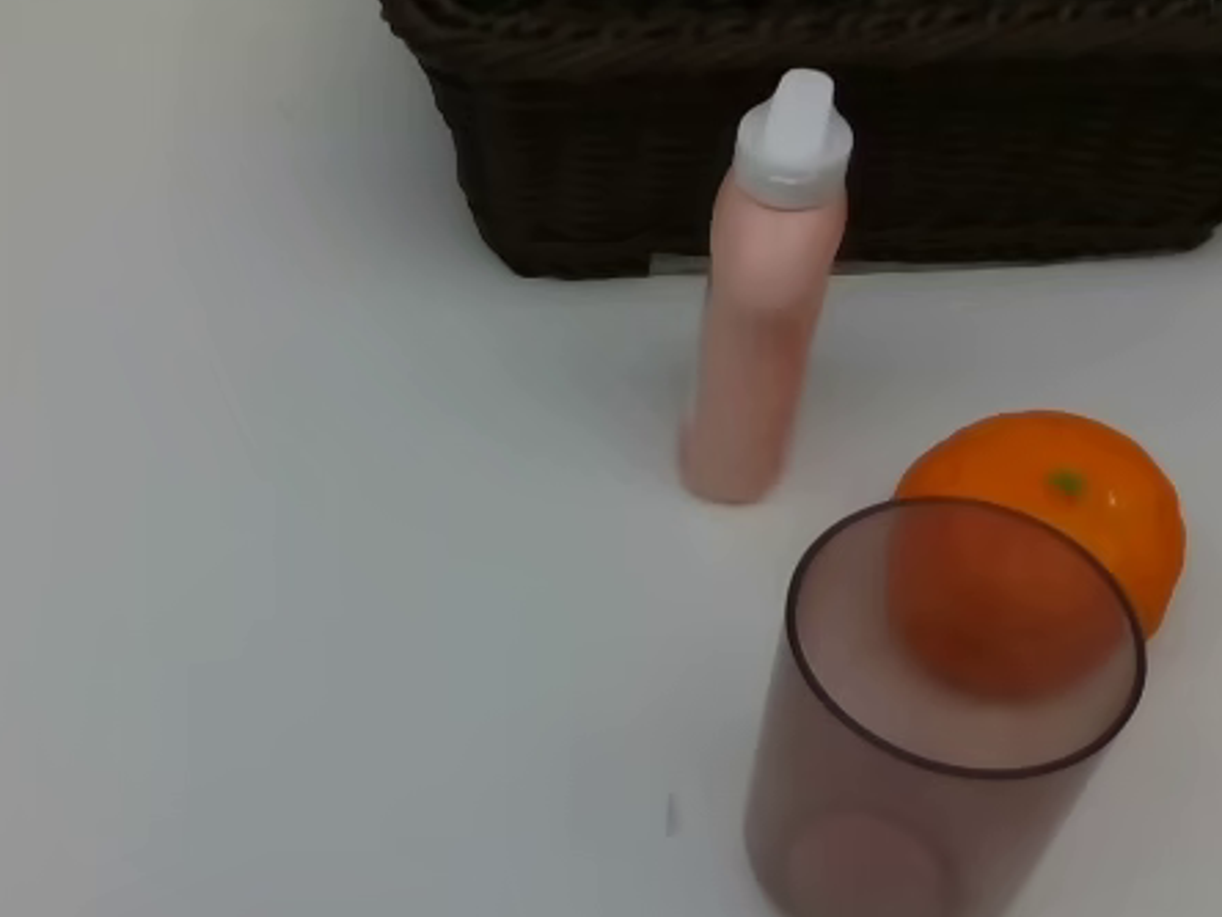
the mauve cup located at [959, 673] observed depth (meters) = 0.378
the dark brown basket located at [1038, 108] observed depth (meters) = 0.478
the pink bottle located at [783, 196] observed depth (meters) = 0.410
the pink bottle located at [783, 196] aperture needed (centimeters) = 2.9
